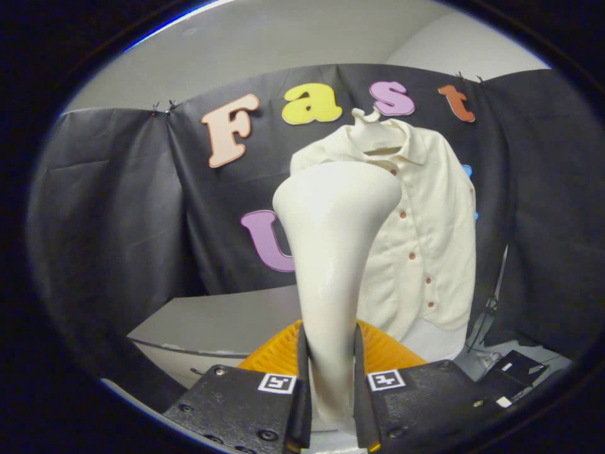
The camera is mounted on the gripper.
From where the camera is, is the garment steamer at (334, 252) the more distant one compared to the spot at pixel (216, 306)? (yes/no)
no
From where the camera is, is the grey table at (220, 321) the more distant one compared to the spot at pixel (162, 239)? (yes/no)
no
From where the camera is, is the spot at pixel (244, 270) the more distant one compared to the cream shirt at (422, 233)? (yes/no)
yes
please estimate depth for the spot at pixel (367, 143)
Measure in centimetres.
About 39.0 cm from the camera.
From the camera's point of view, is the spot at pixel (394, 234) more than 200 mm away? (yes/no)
yes
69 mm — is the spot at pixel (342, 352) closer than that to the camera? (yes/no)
no
